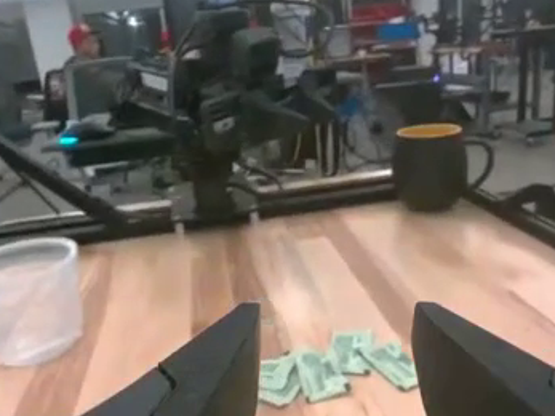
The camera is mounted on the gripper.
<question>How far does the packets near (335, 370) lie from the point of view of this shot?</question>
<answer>401 millimetres</answer>
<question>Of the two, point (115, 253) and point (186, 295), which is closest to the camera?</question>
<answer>point (186, 295)</answer>
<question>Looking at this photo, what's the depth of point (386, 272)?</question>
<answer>562 millimetres</answer>
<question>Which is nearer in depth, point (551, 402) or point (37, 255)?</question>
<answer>point (551, 402)</answer>
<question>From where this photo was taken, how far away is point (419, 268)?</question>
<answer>567 millimetres</answer>
